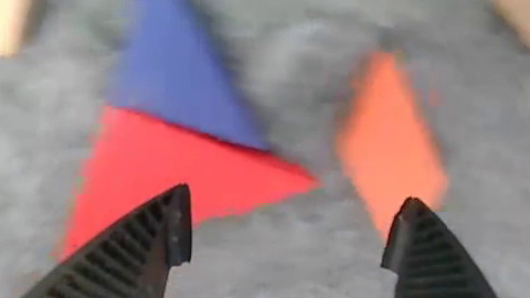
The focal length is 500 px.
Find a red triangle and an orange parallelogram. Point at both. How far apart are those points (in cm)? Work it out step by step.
Red triangle: at (186, 173), depth ≈ 16.9 cm
Orange parallelogram: at (391, 140), depth ≈ 16.7 cm
Gap across the image ≈ 7.0 cm
Depth gap = 16.9 − 16.7 = 0.2 cm
Distance = √(gap across the image² + depth gap²) = √(7.0² + 0.2²) = 7.0 cm
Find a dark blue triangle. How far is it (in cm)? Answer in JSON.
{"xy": [168, 46], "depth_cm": 15.1}
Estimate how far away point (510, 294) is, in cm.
19.8
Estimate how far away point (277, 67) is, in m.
0.16
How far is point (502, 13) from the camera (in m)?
0.15
